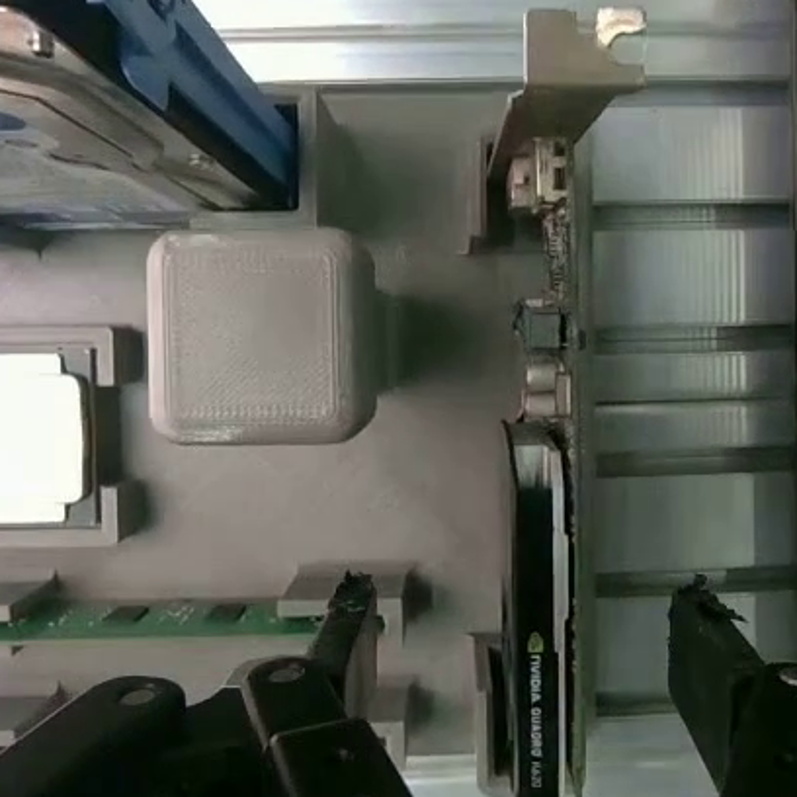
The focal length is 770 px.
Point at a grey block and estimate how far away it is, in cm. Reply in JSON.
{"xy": [264, 321], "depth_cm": 10.0}
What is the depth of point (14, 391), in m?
0.221
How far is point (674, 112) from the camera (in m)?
0.247
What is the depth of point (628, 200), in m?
0.248
